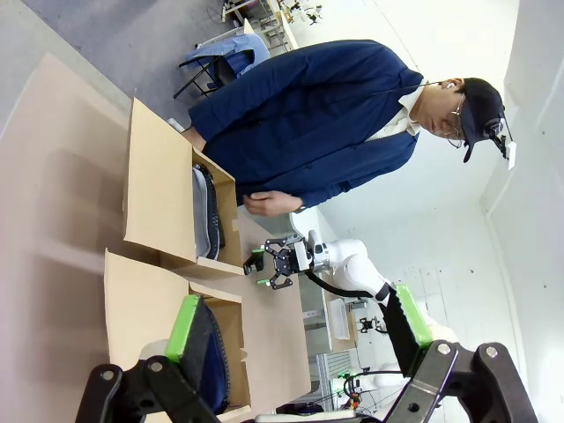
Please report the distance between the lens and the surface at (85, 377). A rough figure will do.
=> 0.3 meters.
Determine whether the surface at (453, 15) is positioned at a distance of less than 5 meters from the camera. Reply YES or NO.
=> YES.
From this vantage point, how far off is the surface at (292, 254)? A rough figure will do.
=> 0.9 meters.
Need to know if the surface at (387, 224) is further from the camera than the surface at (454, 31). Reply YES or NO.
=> YES.
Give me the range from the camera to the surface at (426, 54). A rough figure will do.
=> 2.8 meters.
